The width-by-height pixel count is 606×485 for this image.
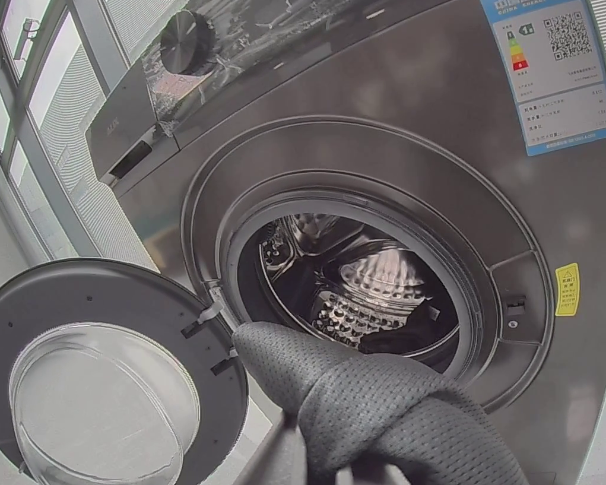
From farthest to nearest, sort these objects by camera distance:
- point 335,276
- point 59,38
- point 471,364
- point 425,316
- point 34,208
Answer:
point 34,208 > point 59,38 > point 335,276 > point 425,316 > point 471,364

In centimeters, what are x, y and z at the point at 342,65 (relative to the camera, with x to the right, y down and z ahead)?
(2.8, -13.0, 20.6)

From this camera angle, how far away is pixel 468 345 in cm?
28.7

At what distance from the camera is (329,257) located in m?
0.70

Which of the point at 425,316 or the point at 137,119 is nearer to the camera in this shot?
the point at 137,119

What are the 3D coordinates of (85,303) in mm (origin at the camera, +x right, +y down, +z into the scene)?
(-292, 82, 360)

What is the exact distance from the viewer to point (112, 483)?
15.21 inches

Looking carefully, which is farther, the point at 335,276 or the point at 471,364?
the point at 335,276

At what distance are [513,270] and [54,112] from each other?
8.670ft

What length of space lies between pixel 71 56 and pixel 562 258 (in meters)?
2.25

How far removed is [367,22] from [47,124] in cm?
270.4

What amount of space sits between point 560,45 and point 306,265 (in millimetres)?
643

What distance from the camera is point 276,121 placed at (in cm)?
25.7

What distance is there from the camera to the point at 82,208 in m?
2.19

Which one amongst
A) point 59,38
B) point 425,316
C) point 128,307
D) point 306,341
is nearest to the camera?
point 306,341

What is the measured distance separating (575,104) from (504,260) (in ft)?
0.44

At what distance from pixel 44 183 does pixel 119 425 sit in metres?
2.73

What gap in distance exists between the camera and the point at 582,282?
0.20 meters

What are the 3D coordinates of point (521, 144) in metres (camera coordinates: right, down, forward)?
(0.149, -0.067, 0.177)

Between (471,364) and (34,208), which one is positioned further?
(34,208)

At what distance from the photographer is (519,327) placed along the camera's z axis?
25.1 cm

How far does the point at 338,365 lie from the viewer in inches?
3.13

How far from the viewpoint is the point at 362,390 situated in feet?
0.23
